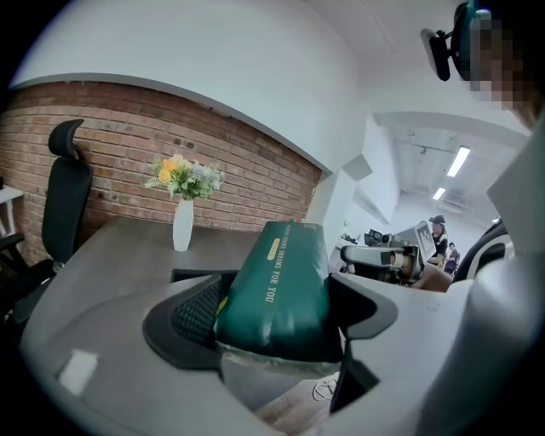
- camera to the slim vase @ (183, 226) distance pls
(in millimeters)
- I'd estimate 425 mm.
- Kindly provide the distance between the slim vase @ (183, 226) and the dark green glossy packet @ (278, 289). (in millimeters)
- 489 mm or so.
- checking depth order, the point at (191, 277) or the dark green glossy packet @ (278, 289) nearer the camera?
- the dark green glossy packet @ (278, 289)
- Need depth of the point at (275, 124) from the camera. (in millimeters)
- Approximately 629 mm.
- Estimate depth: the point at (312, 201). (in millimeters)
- Its depth is about 1171 mm.
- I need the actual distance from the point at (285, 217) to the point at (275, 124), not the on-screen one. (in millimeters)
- I get 691 mm.
